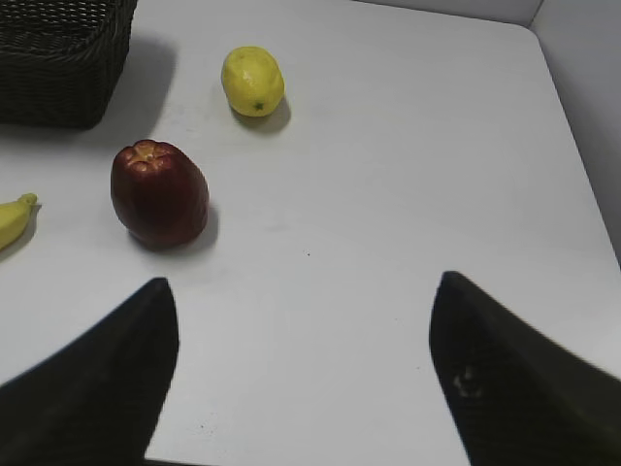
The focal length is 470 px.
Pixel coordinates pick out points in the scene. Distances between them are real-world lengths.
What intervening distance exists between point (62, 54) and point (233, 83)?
15.3 centimetres

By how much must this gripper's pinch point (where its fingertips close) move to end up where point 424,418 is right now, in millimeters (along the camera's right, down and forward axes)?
(78, 115, 209)

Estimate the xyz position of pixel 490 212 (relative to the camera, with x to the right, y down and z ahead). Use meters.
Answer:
(0.167, -0.003, 0.448)

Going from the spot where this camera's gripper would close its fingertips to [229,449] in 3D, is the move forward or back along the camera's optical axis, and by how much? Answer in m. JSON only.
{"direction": "forward", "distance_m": 0.193}

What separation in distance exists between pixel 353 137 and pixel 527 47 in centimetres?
29.7

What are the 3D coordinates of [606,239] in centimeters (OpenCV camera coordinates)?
(26.6, 2.2, 43.4)

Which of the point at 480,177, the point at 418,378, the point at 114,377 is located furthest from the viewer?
the point at 480,177

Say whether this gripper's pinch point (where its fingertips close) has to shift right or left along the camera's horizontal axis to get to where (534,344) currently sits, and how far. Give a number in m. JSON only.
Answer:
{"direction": "right", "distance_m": 0.041}

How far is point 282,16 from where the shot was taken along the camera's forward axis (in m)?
0.657

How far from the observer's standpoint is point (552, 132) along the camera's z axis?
522 millimetres

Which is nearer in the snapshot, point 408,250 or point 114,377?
point 114,377

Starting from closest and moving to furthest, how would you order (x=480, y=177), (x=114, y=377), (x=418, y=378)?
(x=114, y=377), (x=418, y=378), (x=480, y=177)

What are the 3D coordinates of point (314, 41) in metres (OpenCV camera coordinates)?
(0.003, -0.226, 0.620)

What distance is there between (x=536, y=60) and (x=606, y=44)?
8.9 cm

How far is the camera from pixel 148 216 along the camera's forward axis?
0.355 m

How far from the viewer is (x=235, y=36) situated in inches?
24.31

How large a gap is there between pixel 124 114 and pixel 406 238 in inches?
12.71

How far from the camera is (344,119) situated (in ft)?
1.726

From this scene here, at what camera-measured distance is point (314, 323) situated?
374 millimetres

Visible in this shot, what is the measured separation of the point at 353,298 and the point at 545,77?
1.302ft

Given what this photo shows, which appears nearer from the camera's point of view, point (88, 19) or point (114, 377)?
point (114, 377)

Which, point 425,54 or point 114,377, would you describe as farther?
point 425,54

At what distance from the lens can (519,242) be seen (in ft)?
1.400

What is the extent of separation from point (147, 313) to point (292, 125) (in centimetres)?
43.5

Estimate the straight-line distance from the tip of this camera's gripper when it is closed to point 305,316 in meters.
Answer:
0.263

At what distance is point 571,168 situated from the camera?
0.489 m

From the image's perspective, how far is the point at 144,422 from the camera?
99 millimetres
